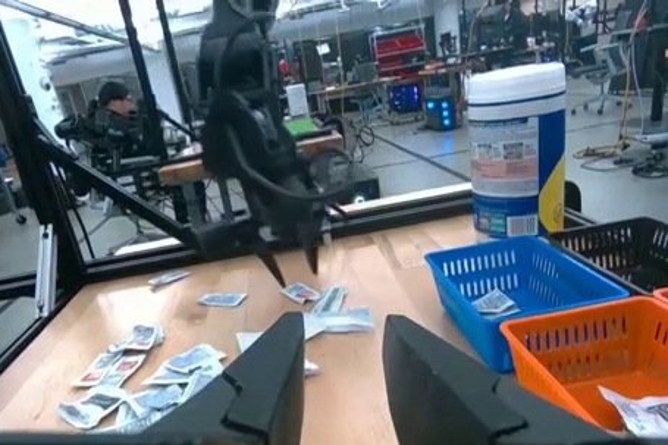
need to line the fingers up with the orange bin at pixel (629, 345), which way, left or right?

Right.

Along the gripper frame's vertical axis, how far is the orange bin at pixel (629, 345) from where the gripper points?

12.5 centimeters down.

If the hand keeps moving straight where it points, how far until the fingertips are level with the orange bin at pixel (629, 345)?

Roughly 21.5 centimeters.

